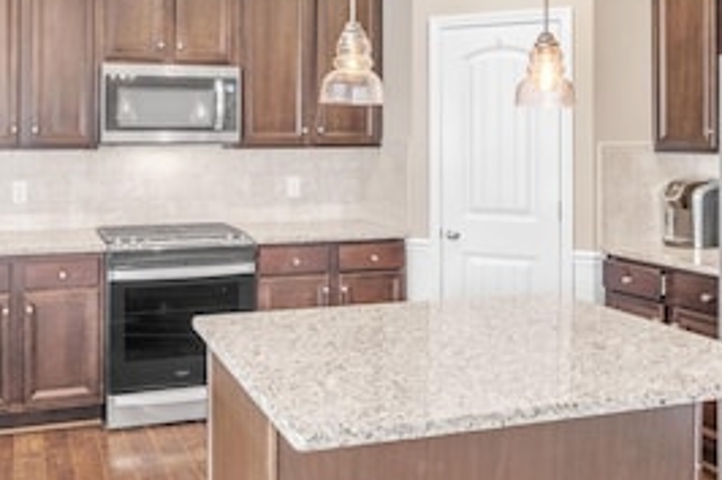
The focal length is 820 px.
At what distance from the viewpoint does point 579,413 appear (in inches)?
69.7

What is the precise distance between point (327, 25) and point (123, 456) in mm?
2566

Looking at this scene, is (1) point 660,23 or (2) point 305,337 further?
(1) point 660,23

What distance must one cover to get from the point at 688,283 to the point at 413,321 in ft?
5.72

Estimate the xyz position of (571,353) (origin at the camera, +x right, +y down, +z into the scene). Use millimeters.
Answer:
(506, 270, 2137)

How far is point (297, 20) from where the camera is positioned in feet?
15.1

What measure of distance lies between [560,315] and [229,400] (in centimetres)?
102

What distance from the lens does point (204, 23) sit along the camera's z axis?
4.34m

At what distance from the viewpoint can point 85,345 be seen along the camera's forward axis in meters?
4.02

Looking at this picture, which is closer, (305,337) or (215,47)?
(305,337)

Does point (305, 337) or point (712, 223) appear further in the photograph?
point (712, 223)

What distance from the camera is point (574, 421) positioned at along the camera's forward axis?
2.15 m

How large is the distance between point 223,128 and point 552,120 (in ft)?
5.60

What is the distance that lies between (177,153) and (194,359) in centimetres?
124

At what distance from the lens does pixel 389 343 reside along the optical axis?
87.2 inches

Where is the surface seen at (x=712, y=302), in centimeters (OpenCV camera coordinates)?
(141, 23, 358)

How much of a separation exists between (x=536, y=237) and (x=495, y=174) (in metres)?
0.38

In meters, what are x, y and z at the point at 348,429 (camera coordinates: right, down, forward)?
(-0.03, 0.34, 1.58)

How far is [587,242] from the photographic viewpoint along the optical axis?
13.8 feet

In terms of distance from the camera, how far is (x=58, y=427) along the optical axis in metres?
4.08

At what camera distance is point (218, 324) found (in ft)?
7.75
